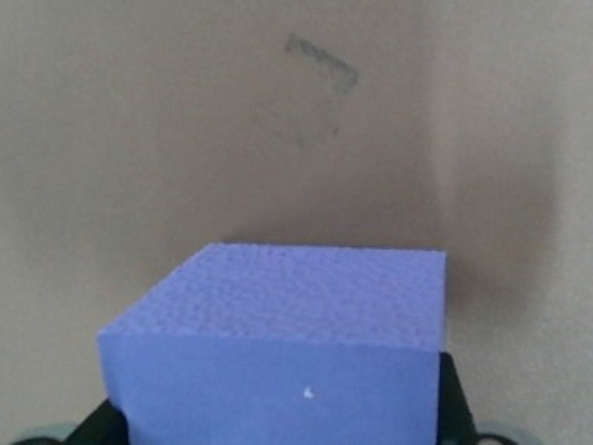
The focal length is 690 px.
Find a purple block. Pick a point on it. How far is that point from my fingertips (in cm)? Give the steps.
Where the fingertips would meet: at (295, 411), depth ~ 16.4 cm
Purple block: at (271, 374), depth ~ 11.3 cm
Ahead = object depth - fingertip depth = 11.3 - 16.4 = -5.1 cm
Right of the fingertips ~ -0.1 cm
Down from the fingertips ~ -2.5 cm
Total distance = sqrt(ahead**2 + right**2 + down**2) = sqrt((-5.1)**2 + (-0.1)**2 + (-2.5)**2) = 5.7 cm
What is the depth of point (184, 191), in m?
0.180
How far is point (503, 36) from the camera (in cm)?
16.3
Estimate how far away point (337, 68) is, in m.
0.170
